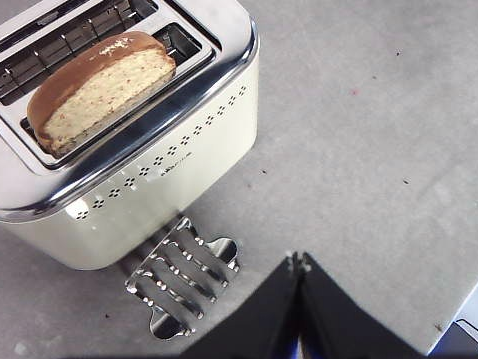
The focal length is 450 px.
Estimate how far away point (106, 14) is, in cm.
38.6
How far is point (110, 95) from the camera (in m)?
0.310
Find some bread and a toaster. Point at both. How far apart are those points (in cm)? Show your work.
Bread: at (118, 71), depth ≈ 30.0 cm
Toaster: at (87, 205), depth ≈ 33.1 cm
Offset across the image ≈ 9.7 cm
Depth offset = 33.1 - 30.0 = 3.1 cm
Straight-line distance = √(offset across the image² + depth offset²) = √(9.7² + 3.1²) = 10.2 cm
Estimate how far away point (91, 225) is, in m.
0.356
